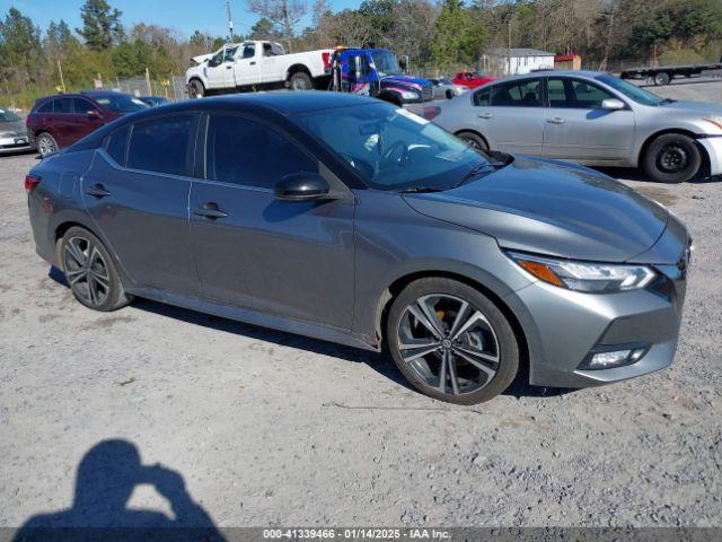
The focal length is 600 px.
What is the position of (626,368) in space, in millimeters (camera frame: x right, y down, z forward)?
(1297, 476, 2938)

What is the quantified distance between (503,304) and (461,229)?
0.42m

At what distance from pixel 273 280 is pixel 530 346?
155 centimetres

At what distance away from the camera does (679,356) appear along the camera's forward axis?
3602 mm

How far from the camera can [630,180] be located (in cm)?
847

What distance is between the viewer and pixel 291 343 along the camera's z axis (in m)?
4.11

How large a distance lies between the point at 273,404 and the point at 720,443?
7.38 ft

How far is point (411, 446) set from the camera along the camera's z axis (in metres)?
2.96

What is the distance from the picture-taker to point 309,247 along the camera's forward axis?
3.41 meters

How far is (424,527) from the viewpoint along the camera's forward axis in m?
2.45

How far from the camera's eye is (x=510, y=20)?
7069 centimetres

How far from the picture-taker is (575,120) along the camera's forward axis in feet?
27.0

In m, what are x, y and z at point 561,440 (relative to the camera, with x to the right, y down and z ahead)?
(0.98, 0.83, 2.93)

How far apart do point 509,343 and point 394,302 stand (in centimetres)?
66

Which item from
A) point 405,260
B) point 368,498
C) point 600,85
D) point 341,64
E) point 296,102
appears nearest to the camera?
point 368,498

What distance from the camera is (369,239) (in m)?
3.23

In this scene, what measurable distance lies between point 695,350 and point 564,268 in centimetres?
144

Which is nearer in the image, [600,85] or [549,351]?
[549,351]

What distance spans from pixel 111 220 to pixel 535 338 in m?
3.09

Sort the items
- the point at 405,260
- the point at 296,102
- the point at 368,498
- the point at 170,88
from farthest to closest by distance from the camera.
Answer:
the point at 170,88 → the point at 296,102 → the point at 405,260 → the point at 368,498

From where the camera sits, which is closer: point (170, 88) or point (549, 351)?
point (549, 351)

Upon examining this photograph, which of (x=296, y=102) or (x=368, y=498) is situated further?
(x=296, y=102)

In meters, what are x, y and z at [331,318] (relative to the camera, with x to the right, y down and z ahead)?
(-0.17, 0.28, 3.49)
